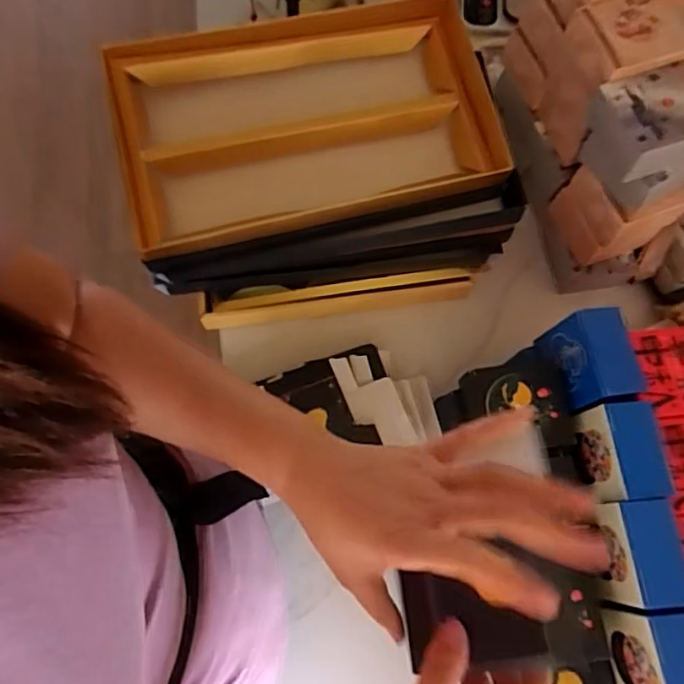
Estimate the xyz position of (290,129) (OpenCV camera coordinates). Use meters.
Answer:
(-0.055, -0.222, 0.615)

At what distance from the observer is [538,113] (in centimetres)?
72.2

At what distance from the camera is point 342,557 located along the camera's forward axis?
0.344 m

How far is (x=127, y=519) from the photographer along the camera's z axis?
30.3cm

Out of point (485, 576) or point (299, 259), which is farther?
point (299, 259)

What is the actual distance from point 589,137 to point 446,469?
0.449m

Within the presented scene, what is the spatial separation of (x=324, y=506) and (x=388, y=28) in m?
0.548

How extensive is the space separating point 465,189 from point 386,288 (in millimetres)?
156

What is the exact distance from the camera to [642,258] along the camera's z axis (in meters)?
0.734

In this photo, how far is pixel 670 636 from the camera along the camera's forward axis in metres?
0.521

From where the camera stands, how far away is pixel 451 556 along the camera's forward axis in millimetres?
302

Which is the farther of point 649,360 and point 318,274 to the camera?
point 318,274

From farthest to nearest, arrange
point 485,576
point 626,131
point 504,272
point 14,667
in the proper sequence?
point 504,272
point 626,131
point 485,576
point 14,667

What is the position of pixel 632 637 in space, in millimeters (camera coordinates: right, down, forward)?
(248, 253, 527)

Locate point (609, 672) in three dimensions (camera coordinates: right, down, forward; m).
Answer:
(0.248, 0.308, 0.570)

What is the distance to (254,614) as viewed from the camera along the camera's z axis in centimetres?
48.4

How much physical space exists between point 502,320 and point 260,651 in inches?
19.30

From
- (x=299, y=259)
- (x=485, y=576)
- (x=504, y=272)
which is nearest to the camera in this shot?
(x=485, y=576)

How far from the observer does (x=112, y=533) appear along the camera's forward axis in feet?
0.947

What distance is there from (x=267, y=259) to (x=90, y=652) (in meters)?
0.446

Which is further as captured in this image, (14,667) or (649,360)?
(649,360)

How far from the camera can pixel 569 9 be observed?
619 mm

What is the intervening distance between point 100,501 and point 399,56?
0.596 metres
